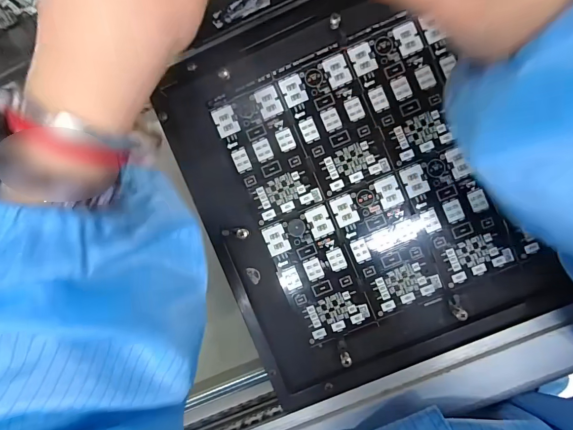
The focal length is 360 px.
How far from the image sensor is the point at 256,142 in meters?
0.283

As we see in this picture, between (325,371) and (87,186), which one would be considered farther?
(325,371)

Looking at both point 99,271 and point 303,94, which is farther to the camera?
point 303,94

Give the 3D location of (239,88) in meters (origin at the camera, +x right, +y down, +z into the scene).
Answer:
(-0.036, -0.099, 0.286)

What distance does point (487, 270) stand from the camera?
0.266 meters

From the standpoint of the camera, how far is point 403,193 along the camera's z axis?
0.892ft

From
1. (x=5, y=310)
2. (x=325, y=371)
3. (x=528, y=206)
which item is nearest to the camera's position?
(x=5, y=310)

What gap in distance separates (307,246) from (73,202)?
17.1cm

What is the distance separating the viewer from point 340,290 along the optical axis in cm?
27.4

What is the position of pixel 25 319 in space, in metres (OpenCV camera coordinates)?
(-0.107, 0.043, 0.146)

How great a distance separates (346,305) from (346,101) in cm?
15.8

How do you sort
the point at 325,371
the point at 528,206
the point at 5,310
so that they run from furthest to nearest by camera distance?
the point at 325,371
the point at 528,206
the point at 5,310

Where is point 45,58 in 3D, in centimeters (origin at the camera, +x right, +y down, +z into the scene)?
(-9.0, -5.8, 13.8)

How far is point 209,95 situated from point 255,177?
2.91 inches

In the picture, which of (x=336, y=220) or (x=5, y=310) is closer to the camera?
(x=5, y=310)

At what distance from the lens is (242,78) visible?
28.6 centimetres

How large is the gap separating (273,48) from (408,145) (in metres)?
0.129

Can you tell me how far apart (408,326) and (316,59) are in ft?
0.714

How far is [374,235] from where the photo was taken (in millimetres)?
273

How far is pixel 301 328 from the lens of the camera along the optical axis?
0.906 ft

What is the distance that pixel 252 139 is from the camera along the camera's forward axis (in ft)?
0.932

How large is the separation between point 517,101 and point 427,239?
0.434 feet

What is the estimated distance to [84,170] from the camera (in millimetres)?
145
